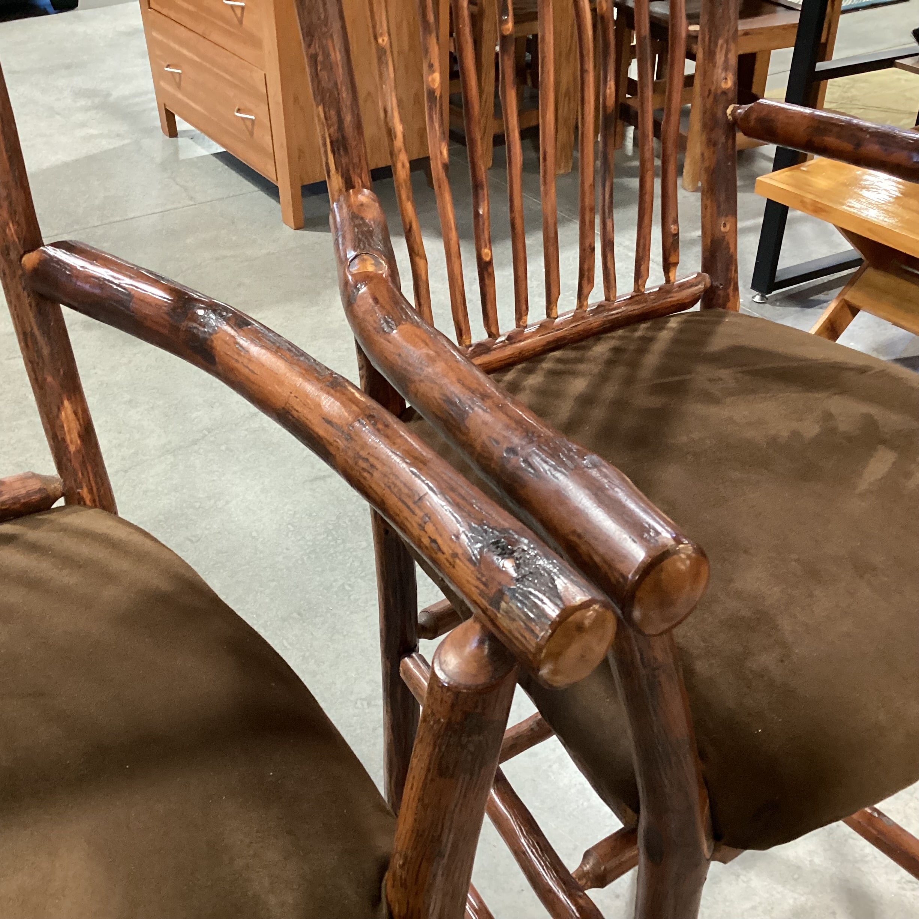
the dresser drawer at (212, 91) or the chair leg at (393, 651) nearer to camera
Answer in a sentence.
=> Out of the dresser drawer at (212, 91) and the chair leg at (393, 651), closest to the camera is the chair leg.
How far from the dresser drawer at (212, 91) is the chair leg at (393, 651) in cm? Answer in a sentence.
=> The distance separating the chair leg at (393, 651) and the dresser drawer at (212, 91) is roughly 211 cm.
